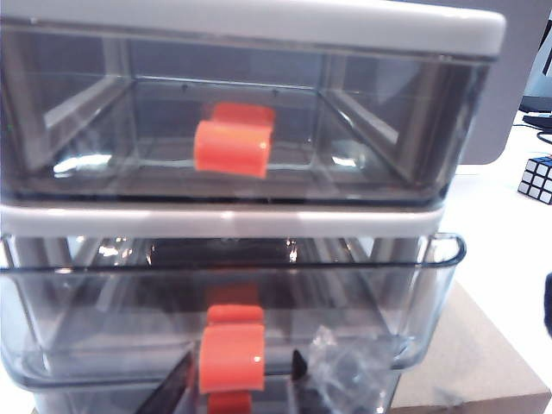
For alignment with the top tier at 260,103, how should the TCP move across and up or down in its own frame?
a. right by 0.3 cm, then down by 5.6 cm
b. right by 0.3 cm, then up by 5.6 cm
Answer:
b
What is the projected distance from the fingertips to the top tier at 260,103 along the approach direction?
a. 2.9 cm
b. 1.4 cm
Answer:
a
